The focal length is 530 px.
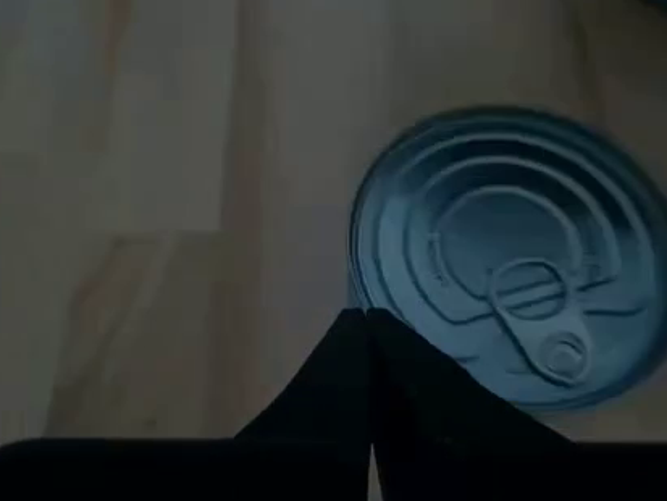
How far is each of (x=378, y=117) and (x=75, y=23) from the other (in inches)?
5.34

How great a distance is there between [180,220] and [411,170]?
0.259ft

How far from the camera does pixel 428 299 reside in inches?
6.10

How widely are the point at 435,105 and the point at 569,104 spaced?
49mm

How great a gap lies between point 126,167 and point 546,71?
0.16m

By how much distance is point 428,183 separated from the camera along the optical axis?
6.65 inches

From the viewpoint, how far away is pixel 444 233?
0.534 ft

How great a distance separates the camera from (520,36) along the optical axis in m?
0.21

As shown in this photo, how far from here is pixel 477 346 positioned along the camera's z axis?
150 millimetres

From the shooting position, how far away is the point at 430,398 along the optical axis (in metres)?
0.07

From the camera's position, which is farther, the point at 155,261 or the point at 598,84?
the point at 598,84

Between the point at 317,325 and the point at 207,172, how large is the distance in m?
0.07

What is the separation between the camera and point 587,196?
0.539 feet

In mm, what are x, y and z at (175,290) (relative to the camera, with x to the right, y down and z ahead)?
(-51, 13, 165)

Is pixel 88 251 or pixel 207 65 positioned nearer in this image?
pixel 88 251

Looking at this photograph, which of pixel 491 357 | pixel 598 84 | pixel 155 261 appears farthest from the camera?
pixel 598 84

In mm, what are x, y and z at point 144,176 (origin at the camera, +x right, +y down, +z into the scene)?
(-67, -26, 182)

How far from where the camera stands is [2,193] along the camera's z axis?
180 millimetres

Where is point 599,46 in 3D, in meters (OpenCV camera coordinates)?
(0.104, -0.080, 0.206)

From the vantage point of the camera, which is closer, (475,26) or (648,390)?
(648,390)

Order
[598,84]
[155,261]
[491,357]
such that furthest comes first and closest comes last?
[598,84], [155,261], [491,357]

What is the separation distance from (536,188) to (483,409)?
0.12 meters

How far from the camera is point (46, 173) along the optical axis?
183mm
